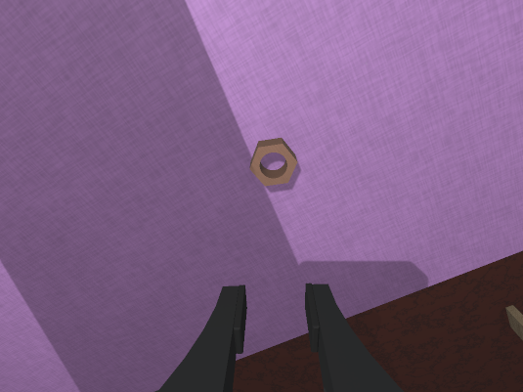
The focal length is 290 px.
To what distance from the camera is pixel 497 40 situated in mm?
156

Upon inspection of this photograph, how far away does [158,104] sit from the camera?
17.4 centimetres

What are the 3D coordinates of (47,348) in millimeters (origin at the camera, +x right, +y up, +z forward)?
(-196, -140, 276)

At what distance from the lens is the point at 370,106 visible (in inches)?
6.81

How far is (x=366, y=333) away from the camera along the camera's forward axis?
1.649m

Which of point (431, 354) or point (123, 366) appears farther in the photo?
point (431, 354)

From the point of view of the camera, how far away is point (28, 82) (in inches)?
6.69

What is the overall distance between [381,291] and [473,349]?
6.735ft

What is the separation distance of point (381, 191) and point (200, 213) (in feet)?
0.421

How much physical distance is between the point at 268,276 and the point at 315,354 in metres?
1.772

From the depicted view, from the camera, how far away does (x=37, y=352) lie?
0.278 meters

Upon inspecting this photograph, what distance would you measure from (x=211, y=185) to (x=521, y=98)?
199mm

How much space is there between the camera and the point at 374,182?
19.6 centimetres

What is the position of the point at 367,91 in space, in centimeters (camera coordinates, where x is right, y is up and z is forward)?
(6.3, 6.2, 16.9)

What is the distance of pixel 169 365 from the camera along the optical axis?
28.6 cm

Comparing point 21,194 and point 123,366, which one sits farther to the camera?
point 123,366
